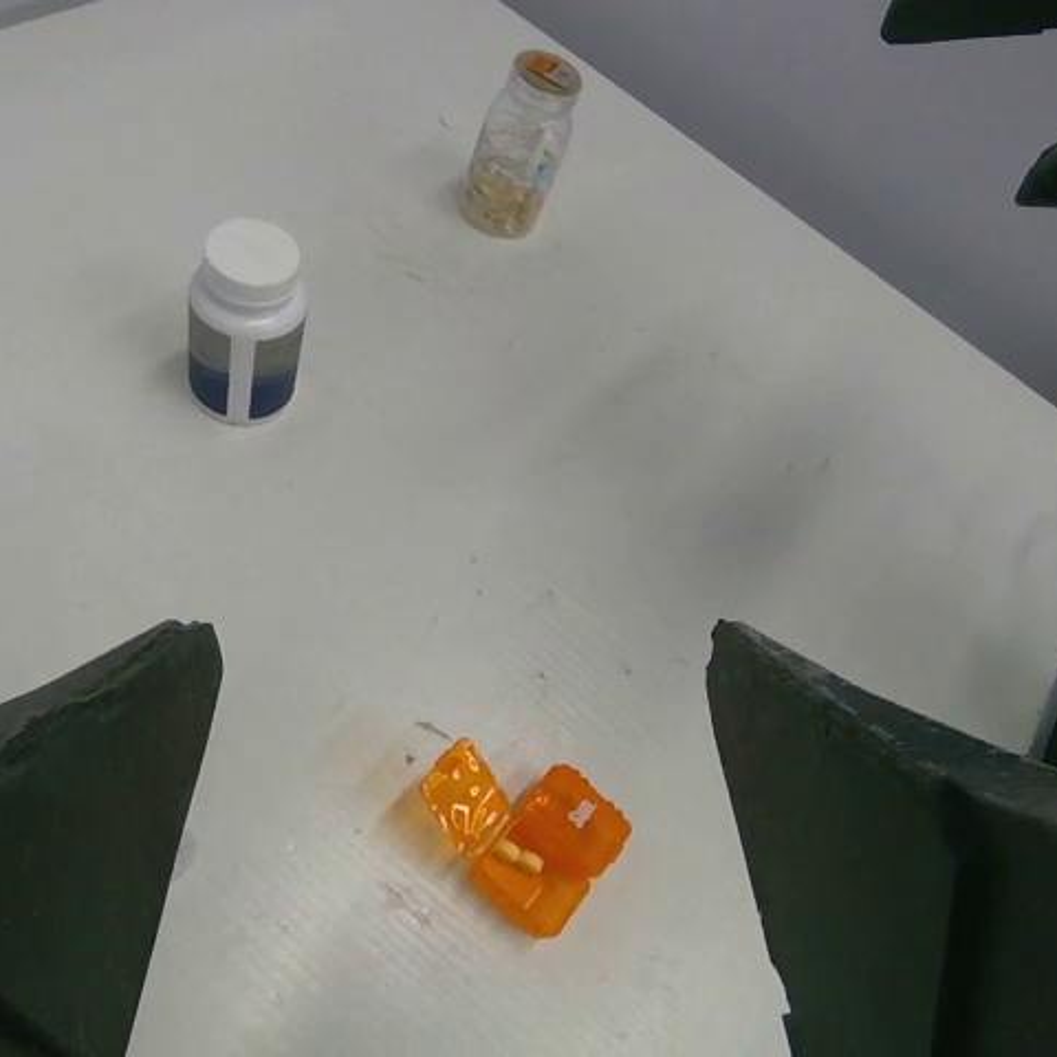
Prompt: What is the maximum extent of the bottle at 527,131? Measure in centimetres. Roughly is fine.
Response: Taking its longest dimension, the bottle at 527,131 measures about 10cm.

Prompt: Could you tell me whether the bottle at 527,131 would fit into a gap 1.9cm wide? True or false?
Response: False.

Prompt: Give the depth of the bottle at 527,131 relative to the camera. Measure in centimetres. Roughly is fine.
Response: From where the picture was taken, the bottle at 527,131 is about 47cm away.

